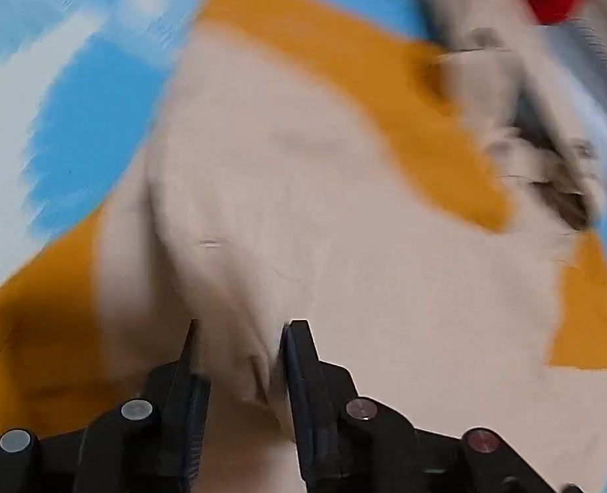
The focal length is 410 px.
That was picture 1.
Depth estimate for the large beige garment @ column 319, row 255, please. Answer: Around 7.9 inches.
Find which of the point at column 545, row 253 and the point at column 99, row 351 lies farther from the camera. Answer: The more distant is the point at column 545, row 253.
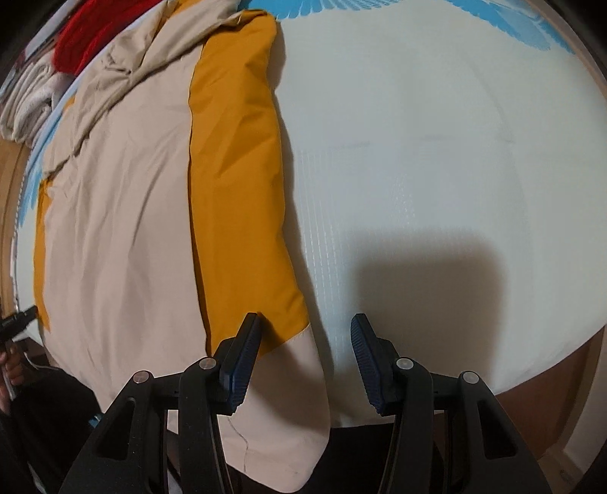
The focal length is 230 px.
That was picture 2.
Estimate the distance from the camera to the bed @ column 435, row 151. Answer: The camera is 4.2 inches from the bed @ column 435, row 151.
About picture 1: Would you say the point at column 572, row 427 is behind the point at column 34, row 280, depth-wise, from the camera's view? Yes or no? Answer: yes
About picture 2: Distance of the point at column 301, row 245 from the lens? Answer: Its depth is about 4.7 inches.
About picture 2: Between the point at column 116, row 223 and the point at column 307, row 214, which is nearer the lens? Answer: Closer: the point at column 307, row 214
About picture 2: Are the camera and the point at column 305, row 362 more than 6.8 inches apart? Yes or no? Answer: no
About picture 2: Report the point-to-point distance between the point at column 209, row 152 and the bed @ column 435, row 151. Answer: Estimated: 5.3 inches.
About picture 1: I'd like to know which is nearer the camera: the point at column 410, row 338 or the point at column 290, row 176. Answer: The point at column 290, row 176 is nearer the lens.
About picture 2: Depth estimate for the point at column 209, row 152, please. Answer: About 5.0 inches from the camera.
